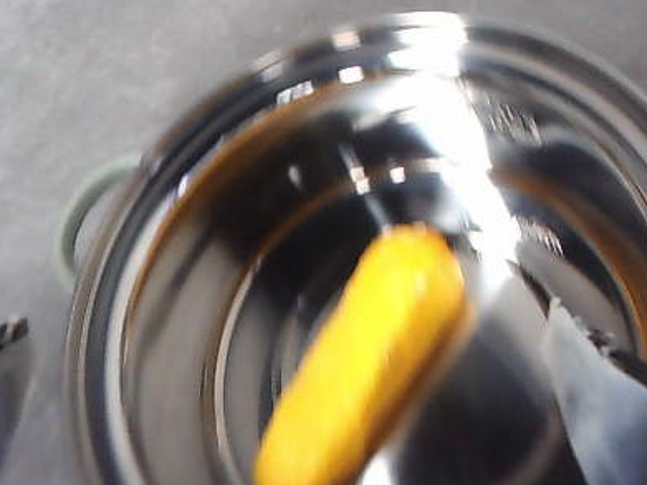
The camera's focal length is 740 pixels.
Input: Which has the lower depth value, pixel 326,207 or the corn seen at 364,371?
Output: The corn seen at 364,371.
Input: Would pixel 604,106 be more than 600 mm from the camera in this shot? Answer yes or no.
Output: No.
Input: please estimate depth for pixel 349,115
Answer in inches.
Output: 12.8 in.
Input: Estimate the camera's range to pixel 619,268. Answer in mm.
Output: 284 mm.
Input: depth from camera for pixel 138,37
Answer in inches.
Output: 22.2 in.
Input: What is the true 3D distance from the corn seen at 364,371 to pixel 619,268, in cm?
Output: 10.4 cm.
